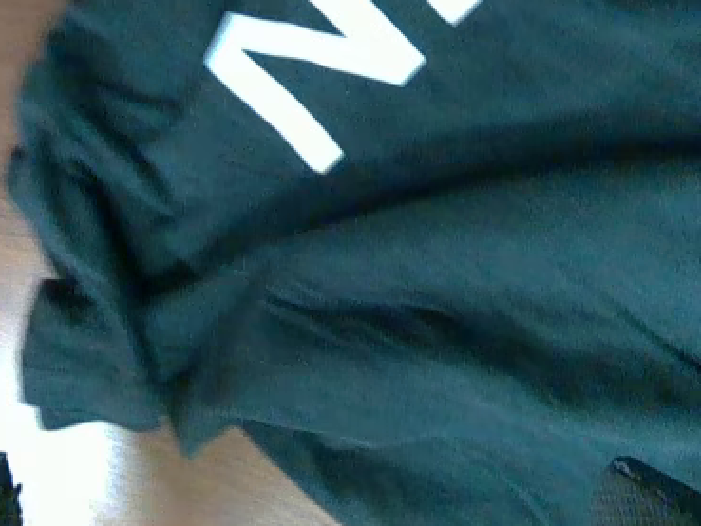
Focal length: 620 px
**Question:** Find the distance between pixel 282,319 and pixel 137,413. Report lengths in meters.
**Answer:** 0.119

**Question:** What distance is pixel 698,200 from the camera at in meters?
**Answer:** 0.214

**Question:** Is pixel 616,422 farther from the camera than pixel 282,319? Return a boolean.
**Answer:** False

